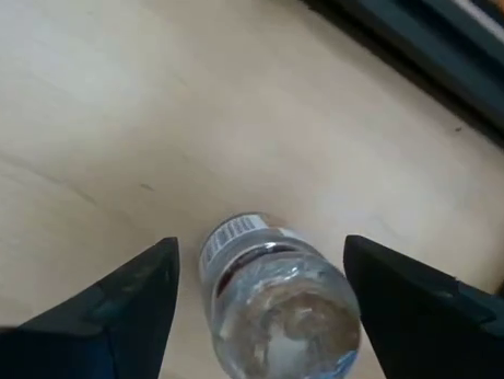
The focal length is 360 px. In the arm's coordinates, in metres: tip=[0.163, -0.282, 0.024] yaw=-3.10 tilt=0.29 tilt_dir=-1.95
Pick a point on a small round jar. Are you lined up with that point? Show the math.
Small round jar: pixel (280, 312)
Spot straight below the gripper: (259, 257)
Error right in the image: about 0.000 m
Error up in the image: about -0.007 m
Image right, in the arm's axes = (cos(yaw), sin(yaw)) = (cos(-3.10), sin(-3.10)) = (-0.999, -0.042)
Image up, in the arm's axes = (-sin(yaw), cos(yaw)) = (0.042, -0.999)
Move = error right * image right + error up * image up = 0.000 * (-0.999, -0.042) + (-0.007) * (0.042, -0.999) = (0.000, 0.007) m
Goal = tip + move = (0.163, -0.282) + (0.000, 0.007) = (0.163, -0.275) m
Length of the move = sqrt(0.000^2 + 0.007^2) = 0.007 m
Lined up (within 0.02 m)? 0.007 < 0.02, so yes
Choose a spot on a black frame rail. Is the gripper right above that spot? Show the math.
Black frame rail: pixel (488, 76)
Spot straight below the gripper: (259, 257)
Error right in the image: about 0.089 m
Error up in the image: about 0.060 m
Image right, in the arm's axes = (cos(yaw), sin(yaw)) = (cos(-3.10), sin(-3.10)) = (-0.999, -0.042)
Image up, in the arm's axes = (-sin(yaw), cos(yaw)) = (0.042, -0.999)
Move = error right * image right + error up * image up = 0.089 * (-0.999, -0.042) + 0.060 * (0.042, -0.999) = (-0.086, -0.064) m
Goal = tip + move = (0.163, -0.282) + (-0.086, -0.064) = (0.077, -0.346) m
Length of the move = sqrt((-0.086)^2 + (-0.064)^2) = 0.107 m
Lined up (within 0.02 m)? 0.107 >= 0.02, so no
